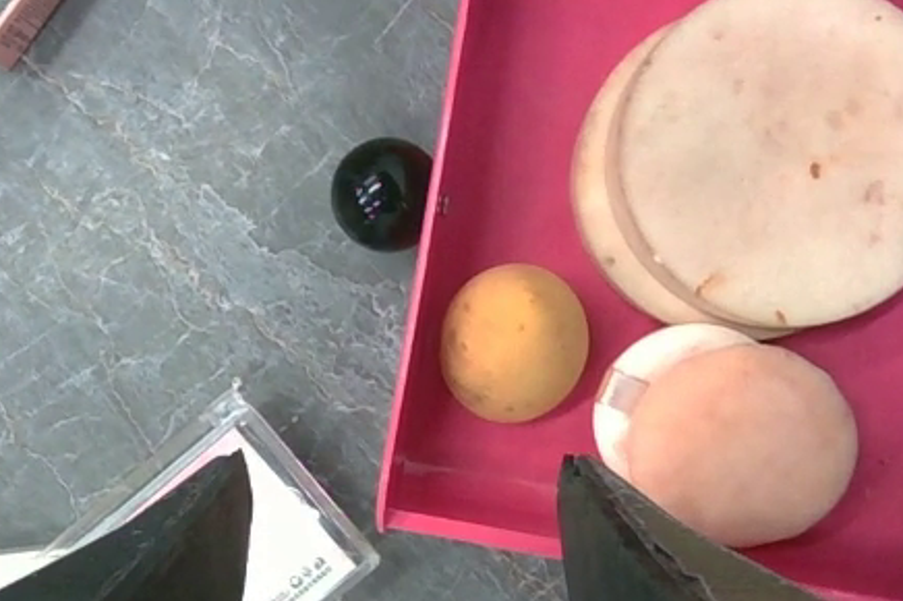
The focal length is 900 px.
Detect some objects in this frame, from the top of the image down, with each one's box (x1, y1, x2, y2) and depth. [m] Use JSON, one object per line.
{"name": "beige round disc", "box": [572, 27, 789, 340], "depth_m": 0.242}
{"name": "black ball", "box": [331, 137, 433, 251], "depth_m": 0.231}
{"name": "beige round disc", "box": [592, 323, 756, 479], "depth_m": 0.240}
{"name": "beige round disc", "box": [625, 344, 857, 547], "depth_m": 0.229}

